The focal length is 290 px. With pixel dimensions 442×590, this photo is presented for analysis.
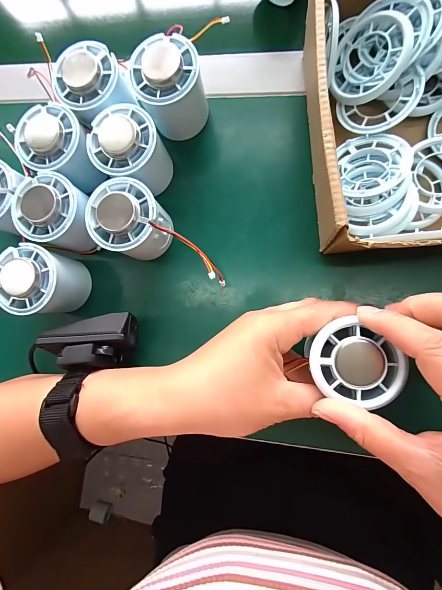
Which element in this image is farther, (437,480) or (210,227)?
(210,227)

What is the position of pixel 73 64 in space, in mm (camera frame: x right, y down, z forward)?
(-113, -176, 223)

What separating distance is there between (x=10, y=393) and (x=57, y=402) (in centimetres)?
10.0

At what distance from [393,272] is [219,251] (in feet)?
0.470

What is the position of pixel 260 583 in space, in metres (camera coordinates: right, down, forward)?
(0.025, 0.182, 0.184)

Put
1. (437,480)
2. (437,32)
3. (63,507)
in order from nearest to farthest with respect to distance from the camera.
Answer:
(437,480), (437,32), (63,507)

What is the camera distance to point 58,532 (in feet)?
2.726

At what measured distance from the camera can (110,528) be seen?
91.7 centimetres

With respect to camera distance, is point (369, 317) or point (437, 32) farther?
point (437, 32)

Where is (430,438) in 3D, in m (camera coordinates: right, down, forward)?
(0.109, 0.075, 0.152)

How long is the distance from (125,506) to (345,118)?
1.175m

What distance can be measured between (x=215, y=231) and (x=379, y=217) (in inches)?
5.12

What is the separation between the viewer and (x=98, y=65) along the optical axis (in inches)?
8.79

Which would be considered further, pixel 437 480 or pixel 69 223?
pixel 69 223

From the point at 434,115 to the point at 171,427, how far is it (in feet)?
0.998

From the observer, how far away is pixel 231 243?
25.8 centimetres

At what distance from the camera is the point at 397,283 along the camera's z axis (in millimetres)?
234

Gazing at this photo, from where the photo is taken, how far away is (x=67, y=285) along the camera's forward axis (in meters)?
0.239

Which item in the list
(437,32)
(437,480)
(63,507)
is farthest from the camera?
(63,507)

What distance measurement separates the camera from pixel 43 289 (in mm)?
223

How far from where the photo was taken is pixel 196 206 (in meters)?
0.263

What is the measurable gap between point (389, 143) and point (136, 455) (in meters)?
1.090

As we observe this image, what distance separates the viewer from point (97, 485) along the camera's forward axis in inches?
37.73
